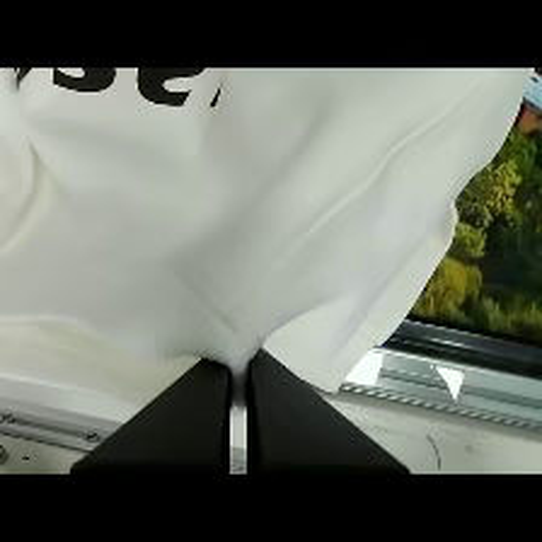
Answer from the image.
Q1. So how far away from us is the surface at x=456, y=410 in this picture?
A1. The distance from the camera to the surface at x=456, y=410 is 39.9 cm.

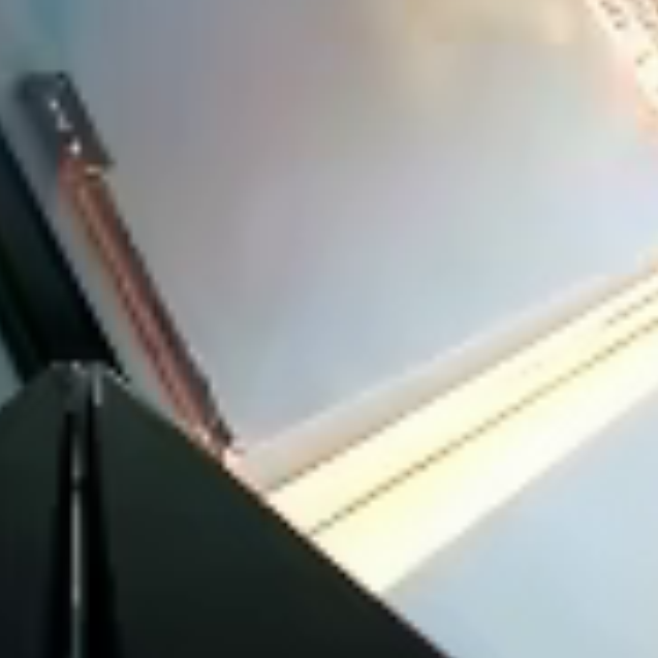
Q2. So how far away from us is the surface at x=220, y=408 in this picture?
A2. The distance from the camera to the surface at x=220, y=408 is 48.5 cm.

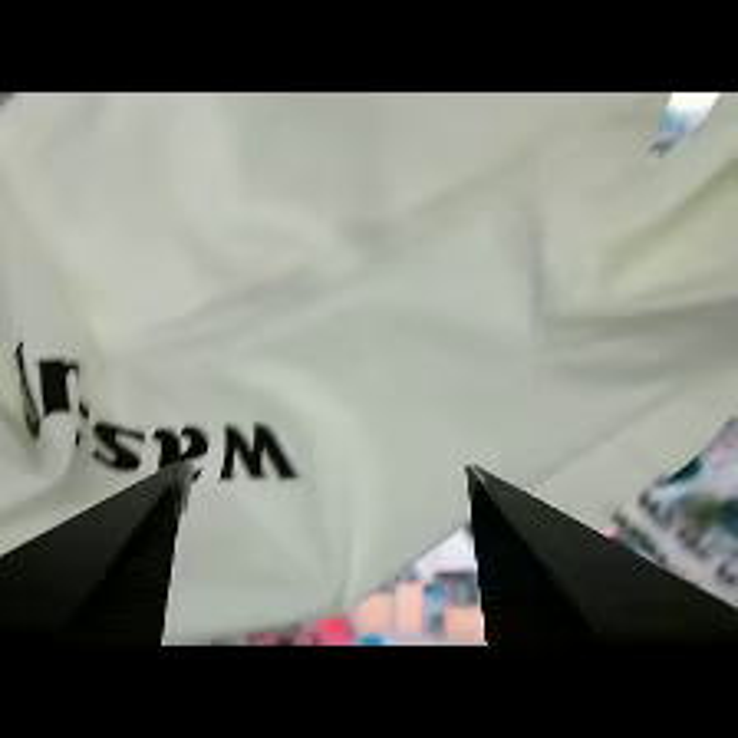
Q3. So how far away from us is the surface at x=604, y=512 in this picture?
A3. The distance from the camera to the surface at x=604, y=512 is 33.4 cm.

